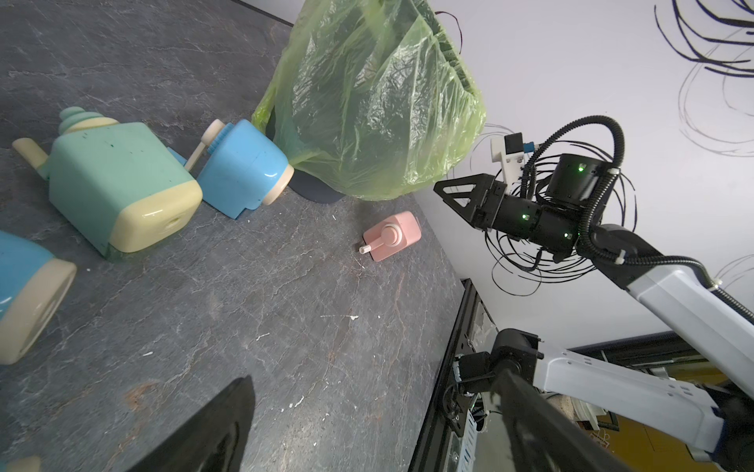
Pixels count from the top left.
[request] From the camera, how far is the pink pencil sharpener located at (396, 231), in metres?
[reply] 0.414
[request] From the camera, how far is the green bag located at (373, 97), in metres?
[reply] 0.223
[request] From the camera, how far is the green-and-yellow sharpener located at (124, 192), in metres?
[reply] 0.162
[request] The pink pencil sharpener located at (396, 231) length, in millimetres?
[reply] 109
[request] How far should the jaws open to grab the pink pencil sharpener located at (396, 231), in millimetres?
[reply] 52
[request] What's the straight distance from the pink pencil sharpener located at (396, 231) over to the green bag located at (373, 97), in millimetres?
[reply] 220
